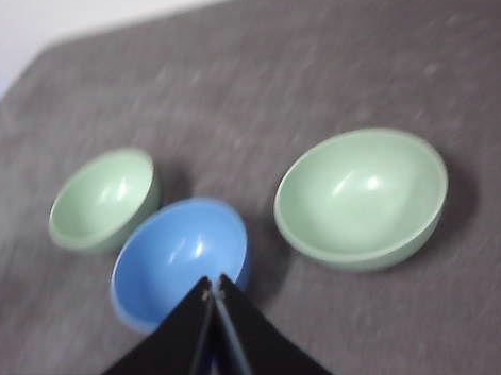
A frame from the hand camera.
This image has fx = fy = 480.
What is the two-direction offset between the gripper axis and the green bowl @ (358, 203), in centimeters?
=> right by 13.1 centimeters / down by 9.1 centimeters
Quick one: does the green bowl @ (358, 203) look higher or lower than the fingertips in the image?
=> higher
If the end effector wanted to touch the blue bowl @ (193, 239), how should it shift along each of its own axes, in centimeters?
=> left by 2.2 centimeters / down by 14.8 centimeters / forward by 32.8 centimeters
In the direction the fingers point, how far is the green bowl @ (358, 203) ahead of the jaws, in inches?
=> 11.3 inches
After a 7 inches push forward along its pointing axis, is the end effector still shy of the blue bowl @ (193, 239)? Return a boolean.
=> true
